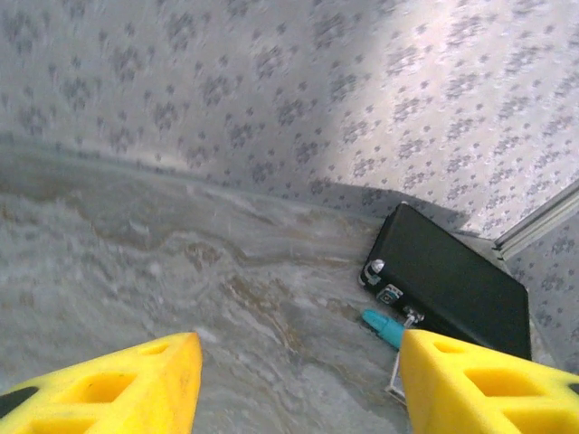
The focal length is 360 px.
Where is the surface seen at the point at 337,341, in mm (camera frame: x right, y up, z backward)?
(64, -180, -516)

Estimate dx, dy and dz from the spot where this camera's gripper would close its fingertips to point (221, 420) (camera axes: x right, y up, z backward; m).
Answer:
(-0.082, -0.191, -0.299)

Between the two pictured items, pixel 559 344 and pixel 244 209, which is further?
pixel 559 344

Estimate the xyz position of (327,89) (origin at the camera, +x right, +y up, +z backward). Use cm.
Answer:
(4.9, 18.9, -52.2)

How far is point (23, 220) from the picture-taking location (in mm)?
444

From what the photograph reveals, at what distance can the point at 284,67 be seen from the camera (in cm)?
48.9

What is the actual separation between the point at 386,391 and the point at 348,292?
6.13 inches

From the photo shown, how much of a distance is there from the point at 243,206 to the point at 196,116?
0.166 meters

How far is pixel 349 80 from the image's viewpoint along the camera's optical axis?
0.516 meters

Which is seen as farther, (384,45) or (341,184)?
(341,184)

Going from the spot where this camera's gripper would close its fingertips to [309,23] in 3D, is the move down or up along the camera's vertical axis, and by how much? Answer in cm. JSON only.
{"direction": "up", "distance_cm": 28.2}

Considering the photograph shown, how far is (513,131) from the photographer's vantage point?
0.628m

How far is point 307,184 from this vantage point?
66.7cm

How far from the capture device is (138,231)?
0.499 metres

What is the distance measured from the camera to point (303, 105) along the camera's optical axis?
21.20 inches

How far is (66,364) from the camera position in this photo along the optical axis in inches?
14.47

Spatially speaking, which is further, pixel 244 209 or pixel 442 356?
pixel 244 209

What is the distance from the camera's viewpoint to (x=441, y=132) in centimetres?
60.9

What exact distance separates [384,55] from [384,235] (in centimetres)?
29.0

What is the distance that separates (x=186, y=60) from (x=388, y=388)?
0.522 meters

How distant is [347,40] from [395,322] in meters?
0.412

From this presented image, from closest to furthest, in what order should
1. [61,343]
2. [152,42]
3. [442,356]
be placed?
[442,356]
[61,343]
[152,42]

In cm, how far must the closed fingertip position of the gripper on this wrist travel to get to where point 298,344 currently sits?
41.8

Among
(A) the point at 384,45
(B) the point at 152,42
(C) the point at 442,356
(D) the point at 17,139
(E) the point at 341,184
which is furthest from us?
(E) the point at 341,184

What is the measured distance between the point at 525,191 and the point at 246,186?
0.597m

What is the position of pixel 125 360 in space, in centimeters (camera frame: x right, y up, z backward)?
(-3.6, -3.0, -7.4)

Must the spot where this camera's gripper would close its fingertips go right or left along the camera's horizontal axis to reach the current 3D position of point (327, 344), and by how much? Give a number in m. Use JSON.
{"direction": "right", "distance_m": 0.046}
